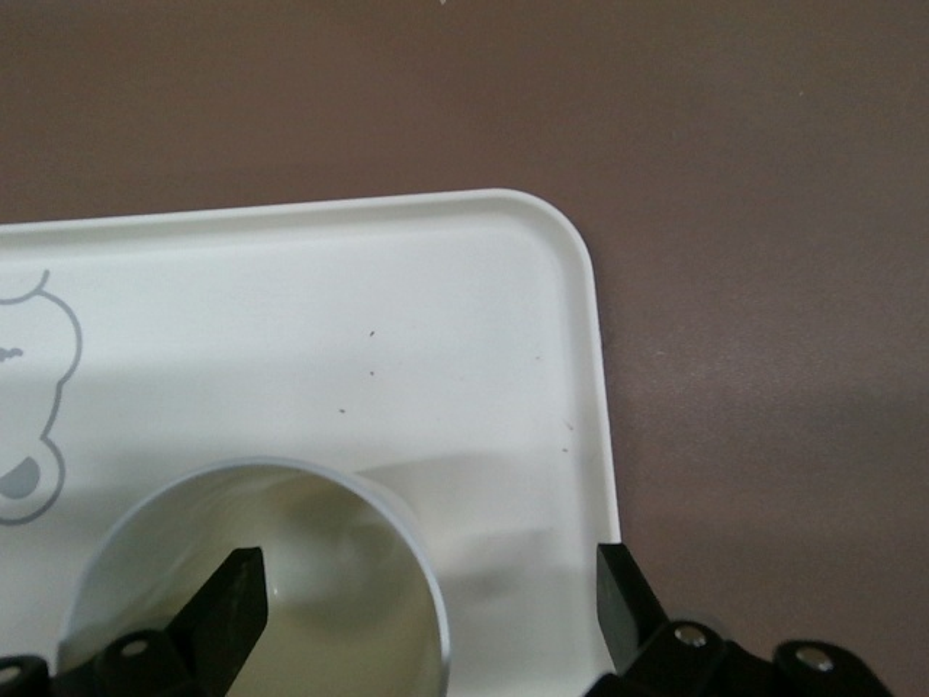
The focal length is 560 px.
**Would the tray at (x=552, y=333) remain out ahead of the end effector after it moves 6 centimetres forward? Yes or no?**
No.

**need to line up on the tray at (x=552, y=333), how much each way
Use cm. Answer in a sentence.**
In the wrist camera view, aligning the jaws with the tray at (x=552, y=333) takes a move of 4.1 centimetres right and 6.1 centimetres up.

